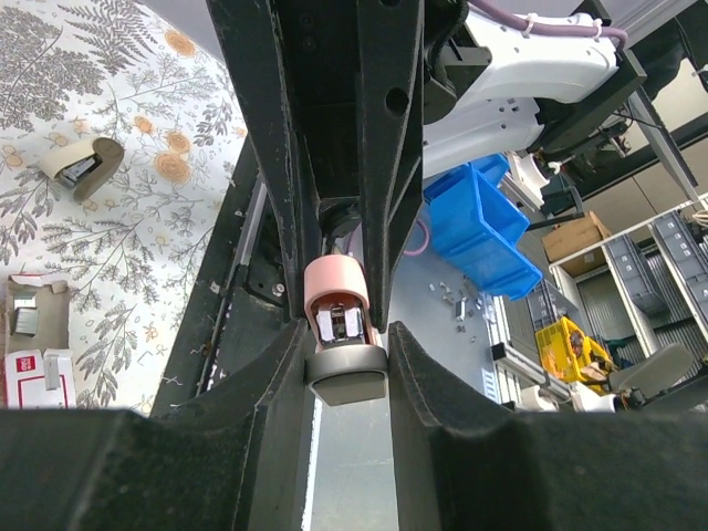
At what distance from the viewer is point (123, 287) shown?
373mm

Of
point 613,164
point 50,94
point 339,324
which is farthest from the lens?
point 613,164

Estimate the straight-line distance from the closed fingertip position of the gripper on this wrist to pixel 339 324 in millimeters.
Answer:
8

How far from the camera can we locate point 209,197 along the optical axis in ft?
1.60

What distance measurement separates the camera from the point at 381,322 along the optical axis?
0.16 metres

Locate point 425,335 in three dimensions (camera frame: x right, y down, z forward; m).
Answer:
(0.106, 0.100, 0.667)

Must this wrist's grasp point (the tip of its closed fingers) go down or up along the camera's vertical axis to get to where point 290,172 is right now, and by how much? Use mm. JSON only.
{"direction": "up", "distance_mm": 54}

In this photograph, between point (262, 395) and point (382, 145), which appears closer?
point (262, 395)

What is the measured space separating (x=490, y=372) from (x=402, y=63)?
2.298 feet

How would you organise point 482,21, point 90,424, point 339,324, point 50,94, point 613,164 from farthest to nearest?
point 613,164
point 50,94
point 482,21
point 339,324
point 90,424

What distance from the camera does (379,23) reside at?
138mm

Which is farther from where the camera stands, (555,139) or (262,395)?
(555,139)

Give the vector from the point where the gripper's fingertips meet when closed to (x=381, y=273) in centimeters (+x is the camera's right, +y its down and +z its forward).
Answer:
(1.2, -1.8, 0.3)

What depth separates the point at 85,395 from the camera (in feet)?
1.04

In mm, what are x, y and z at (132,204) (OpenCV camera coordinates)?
(-218, -65, 415)

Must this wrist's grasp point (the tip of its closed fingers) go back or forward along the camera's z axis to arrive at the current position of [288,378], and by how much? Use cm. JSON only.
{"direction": "back", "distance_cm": 5.9}

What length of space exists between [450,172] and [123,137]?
58.5 centimetres

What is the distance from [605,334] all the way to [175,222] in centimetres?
459.4

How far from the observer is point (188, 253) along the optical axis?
434 millimetres

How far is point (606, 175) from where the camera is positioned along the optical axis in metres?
5.25

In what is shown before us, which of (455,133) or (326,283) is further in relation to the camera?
(455,133)

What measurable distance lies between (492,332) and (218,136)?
23.70 inches

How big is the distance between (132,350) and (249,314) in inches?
4.84

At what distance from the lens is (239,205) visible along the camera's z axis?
20.43 inches

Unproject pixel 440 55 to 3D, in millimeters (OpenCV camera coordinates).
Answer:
(53, -137, 272)

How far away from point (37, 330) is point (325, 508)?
33.1cm

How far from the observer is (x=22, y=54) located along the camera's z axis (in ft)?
1.32
